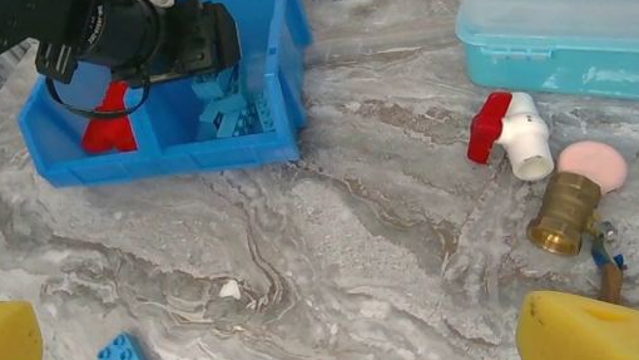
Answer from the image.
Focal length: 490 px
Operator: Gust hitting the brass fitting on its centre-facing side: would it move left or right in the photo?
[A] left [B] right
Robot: B
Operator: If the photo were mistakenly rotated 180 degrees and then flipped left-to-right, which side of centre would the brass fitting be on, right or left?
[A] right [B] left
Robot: A
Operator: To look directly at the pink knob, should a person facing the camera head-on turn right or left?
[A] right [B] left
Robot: B
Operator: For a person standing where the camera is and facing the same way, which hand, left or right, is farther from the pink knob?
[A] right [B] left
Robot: B
